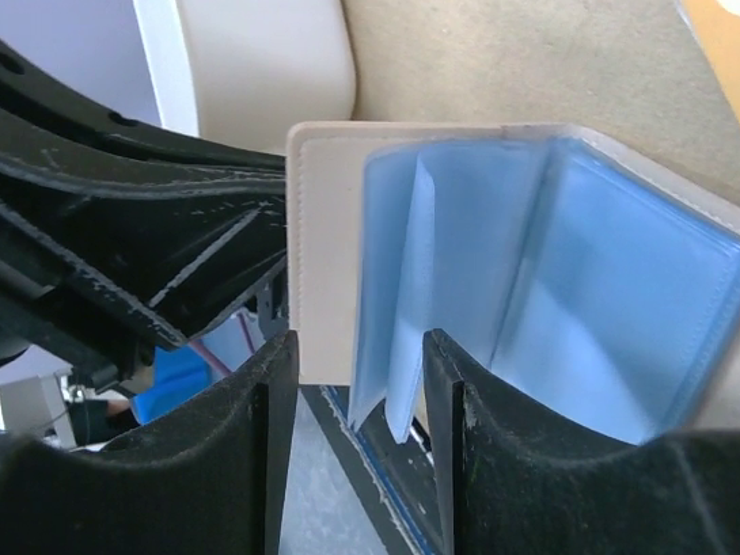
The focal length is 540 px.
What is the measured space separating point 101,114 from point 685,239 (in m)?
0.169

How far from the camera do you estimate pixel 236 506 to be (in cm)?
7.4

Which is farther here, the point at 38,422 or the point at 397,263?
the point at 38,422

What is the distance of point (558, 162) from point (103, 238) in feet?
0.448

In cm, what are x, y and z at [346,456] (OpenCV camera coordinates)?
(-1.6, 12.5, 37.1)

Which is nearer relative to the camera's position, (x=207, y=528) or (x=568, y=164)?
(x=207, y=528)

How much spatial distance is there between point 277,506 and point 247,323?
0.462 metres

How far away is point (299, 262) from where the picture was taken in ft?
0.538

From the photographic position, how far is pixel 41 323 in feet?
0.498

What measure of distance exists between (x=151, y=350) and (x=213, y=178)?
0.215 ft

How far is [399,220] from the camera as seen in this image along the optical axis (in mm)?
141

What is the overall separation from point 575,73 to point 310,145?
78 mm

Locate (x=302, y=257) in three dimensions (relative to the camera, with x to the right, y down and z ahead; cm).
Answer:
(-2.1, -0.6, 16.3)

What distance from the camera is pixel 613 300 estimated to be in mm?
144

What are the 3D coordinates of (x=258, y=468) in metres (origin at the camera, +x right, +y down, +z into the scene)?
(-0.019, 0.032, 0.088)

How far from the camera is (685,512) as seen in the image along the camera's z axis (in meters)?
0.033

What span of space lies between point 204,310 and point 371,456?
185 mm

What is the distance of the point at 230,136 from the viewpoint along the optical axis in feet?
0.769

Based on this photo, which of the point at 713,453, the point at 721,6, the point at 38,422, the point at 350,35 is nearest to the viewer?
the point at 713,453

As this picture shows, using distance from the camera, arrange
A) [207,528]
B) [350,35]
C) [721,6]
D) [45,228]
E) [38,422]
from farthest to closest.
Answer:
[38,422], [350,35], [45,228], [721,6], [207,528]

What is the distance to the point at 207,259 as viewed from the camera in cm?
18.2

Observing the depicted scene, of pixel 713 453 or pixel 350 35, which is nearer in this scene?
pixel 713 453

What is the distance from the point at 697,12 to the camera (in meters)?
0.111
